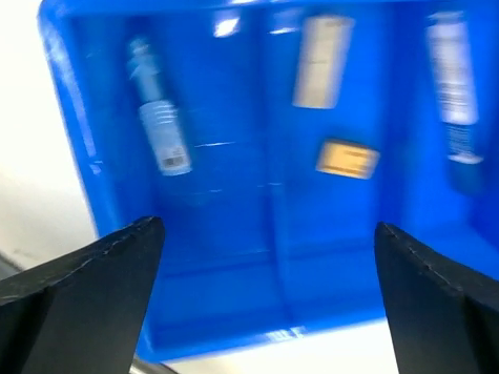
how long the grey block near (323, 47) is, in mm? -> 56 mm
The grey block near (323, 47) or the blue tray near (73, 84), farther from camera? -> the grey block
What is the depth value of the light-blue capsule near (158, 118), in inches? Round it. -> 10 in
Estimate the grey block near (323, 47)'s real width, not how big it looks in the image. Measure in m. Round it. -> 0.03 m
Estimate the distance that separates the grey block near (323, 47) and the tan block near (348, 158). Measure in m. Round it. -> 0.08 m
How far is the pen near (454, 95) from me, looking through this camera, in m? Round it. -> 0.28 m
